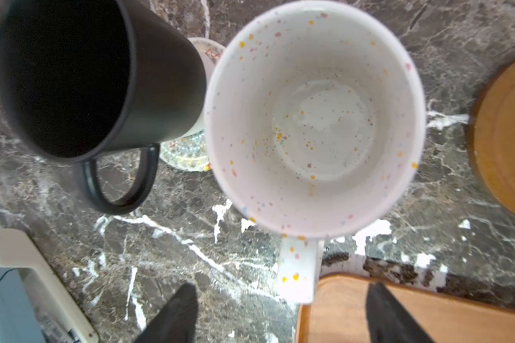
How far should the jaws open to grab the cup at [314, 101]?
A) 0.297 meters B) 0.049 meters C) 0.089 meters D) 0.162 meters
C
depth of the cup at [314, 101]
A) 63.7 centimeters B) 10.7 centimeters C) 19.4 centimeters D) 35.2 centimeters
C
